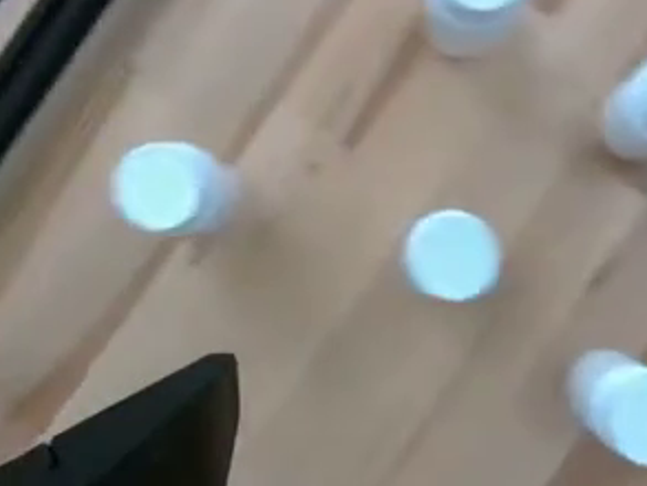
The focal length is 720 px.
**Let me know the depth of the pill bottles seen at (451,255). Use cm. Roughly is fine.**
approx. 29 cm

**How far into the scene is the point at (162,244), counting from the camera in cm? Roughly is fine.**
approx. 37 cm

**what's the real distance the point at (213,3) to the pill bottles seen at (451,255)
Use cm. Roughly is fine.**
approx. 18 cm

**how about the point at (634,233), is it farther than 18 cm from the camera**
yes

